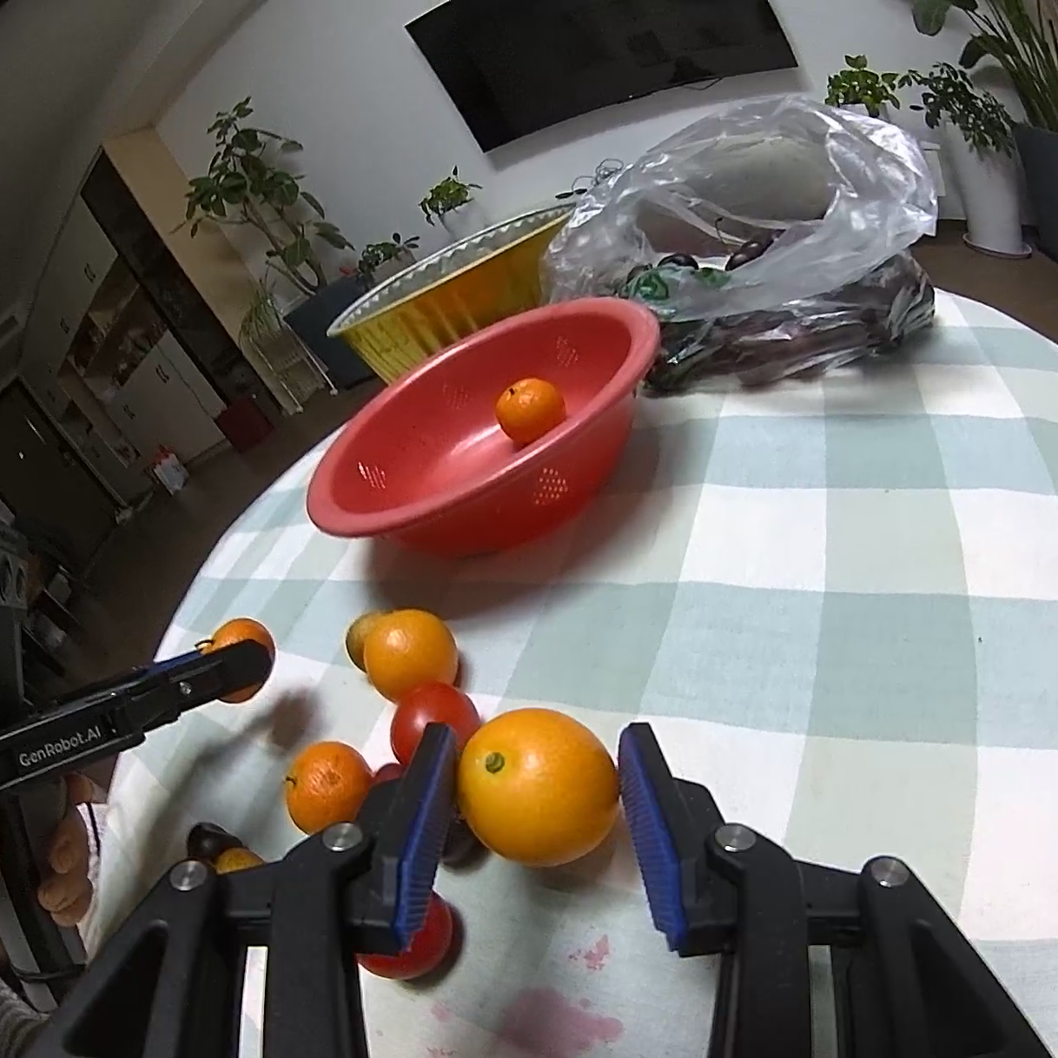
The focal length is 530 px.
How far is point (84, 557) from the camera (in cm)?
350.8
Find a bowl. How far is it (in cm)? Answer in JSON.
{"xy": [426, 468], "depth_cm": 32.2}
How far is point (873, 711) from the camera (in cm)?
12.9
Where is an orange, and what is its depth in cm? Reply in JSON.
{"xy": [536, 778], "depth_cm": 10.8}
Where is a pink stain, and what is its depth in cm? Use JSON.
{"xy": [541, 1021], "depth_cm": 11.2}
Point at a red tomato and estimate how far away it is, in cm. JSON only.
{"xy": [426, 704], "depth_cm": 17.0}
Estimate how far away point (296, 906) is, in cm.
6.1
